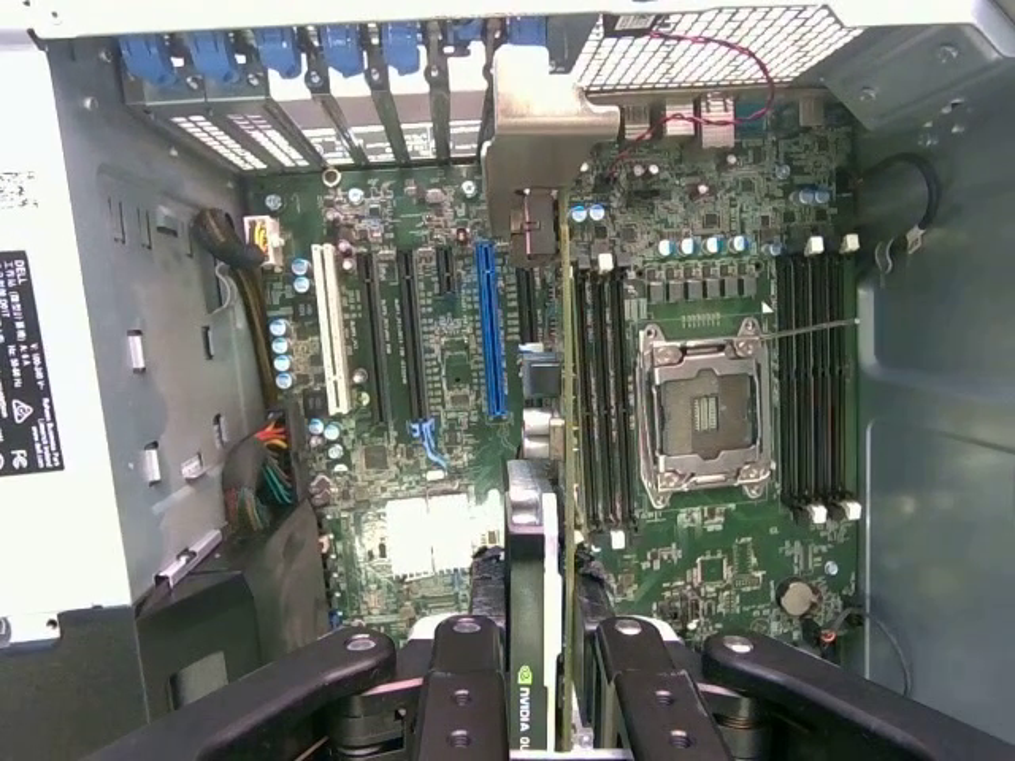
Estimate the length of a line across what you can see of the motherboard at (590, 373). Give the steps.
Real size: about 31.6 cm
Endpoints: (276, 379), (853, 369)
Size in the image = sqrt((853 - 276)^2 + (379 - 369)^2) = 577 px
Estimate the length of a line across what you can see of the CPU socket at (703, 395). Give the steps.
Real size: about 8.2 cm
Endpoints: (701, 342), (707, 487)
Size in the image = sqrt((707 - 701)^2 + (487 - 342)^2) = 145 px
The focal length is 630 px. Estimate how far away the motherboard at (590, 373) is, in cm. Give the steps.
Distance from the camera = focal length * real size / size in the image = 630 * 31.6 / 577 = 34.5 cm
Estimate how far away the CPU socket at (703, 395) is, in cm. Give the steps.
Distance from the camera = focal length * real size / size in the image = 630 * 8.2 / 145 = 35.6 cm
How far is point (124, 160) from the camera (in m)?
0.208
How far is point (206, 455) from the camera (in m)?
0.255
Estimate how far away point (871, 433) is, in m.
0.349
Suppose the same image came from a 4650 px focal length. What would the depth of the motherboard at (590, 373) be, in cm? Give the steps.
Distance from the camera = focal length * real size / size in the image = 4650 * 31.6 / 577 = 254.7 cm
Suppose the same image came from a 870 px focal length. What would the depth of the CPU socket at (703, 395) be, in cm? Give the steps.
Distance from the camera = focal length * real size / size in the image = 870 * 8.2 / 145 = 49.2 cm
